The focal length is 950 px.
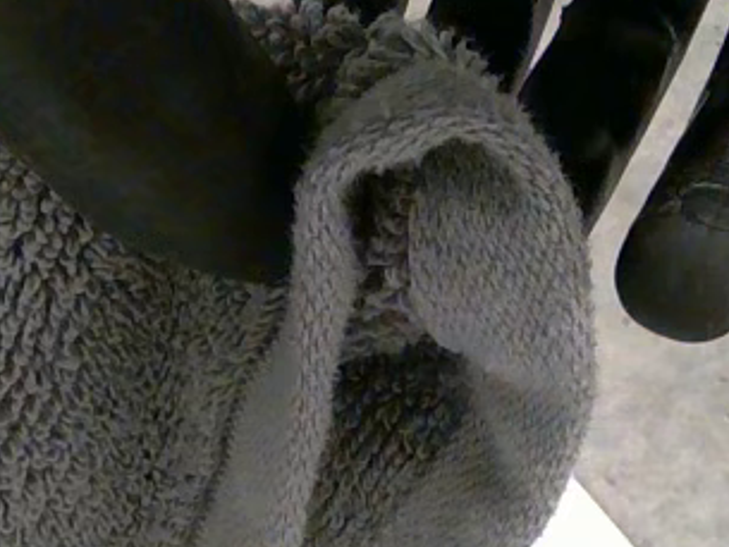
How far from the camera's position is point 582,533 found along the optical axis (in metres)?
0.592

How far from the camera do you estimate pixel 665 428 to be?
63.4cm

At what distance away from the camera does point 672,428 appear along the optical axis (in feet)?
2.074

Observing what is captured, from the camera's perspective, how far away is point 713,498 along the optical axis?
2.071 feet
